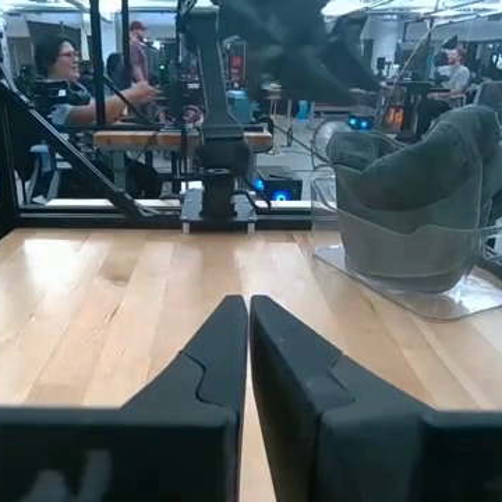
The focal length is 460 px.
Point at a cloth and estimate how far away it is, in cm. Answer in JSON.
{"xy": [431, 190], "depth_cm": 49.8}
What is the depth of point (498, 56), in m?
3.81
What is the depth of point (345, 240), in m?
0.61
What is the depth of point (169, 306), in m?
0.53
